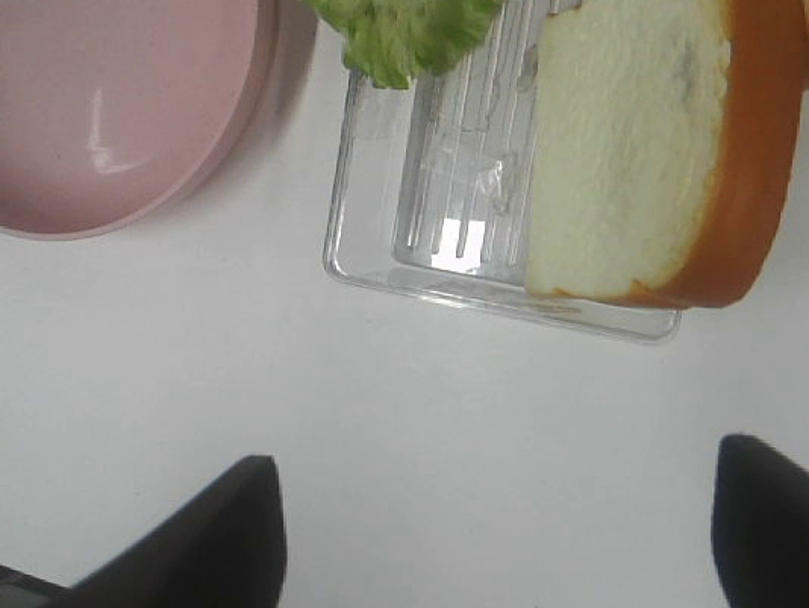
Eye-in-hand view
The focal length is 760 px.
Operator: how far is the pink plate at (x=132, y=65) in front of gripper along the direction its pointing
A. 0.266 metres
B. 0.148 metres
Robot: A. 0.266 metres
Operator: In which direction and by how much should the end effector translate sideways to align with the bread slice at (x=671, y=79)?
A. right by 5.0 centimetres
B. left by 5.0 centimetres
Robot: A. right by 5.0 centimetres
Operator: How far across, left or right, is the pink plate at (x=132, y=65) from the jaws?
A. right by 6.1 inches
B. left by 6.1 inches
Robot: B. left by 6.1 inches
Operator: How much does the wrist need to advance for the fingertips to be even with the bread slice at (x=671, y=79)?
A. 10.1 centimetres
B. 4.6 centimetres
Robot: A. 10.1 centimetres
